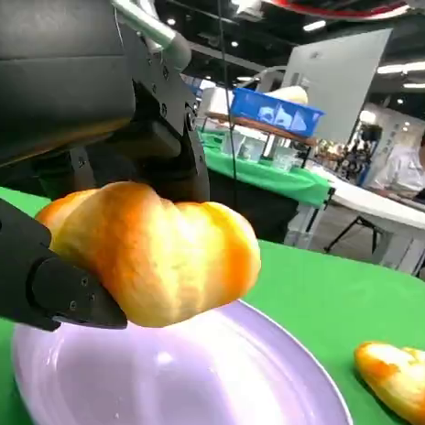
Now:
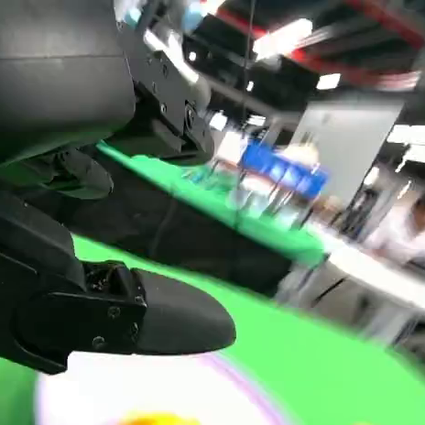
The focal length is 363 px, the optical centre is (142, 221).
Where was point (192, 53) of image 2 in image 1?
[172, 18]
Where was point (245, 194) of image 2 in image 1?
[239, 142]
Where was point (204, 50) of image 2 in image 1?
[184, 12]
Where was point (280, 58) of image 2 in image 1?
[262, 6]
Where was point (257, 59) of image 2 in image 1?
[239, 10]
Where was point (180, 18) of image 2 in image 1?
out of view
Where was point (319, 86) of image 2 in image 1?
[305, 28]
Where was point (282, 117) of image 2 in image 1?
[270, 69]
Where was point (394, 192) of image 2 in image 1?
[395, 131]
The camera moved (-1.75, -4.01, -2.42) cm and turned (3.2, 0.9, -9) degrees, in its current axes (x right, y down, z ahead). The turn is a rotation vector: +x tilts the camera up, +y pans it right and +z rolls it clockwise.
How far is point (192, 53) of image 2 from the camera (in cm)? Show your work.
Match in image 1: (172, 18)
Lens distortion: small
With the camera's turn undone = (172, 18) rotated by (-3.2, -0.9, 9) degrees = (194, 51)
Parallax in x = 194 − 192 = 2 px, too small to triangulate
Estimated depth ≈ 519.6 cm
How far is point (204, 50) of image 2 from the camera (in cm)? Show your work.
Match in image 1: (184, 12)
Lens distortion: small
With the camera's turn undone = (184, 12) rotated by (-3.2, -0.9, 9) degrees = (207, 47)
Parallax in x = 207 − 204 = 3 px, too small to triangulate
Estimated depth ≈ 516.3 cm
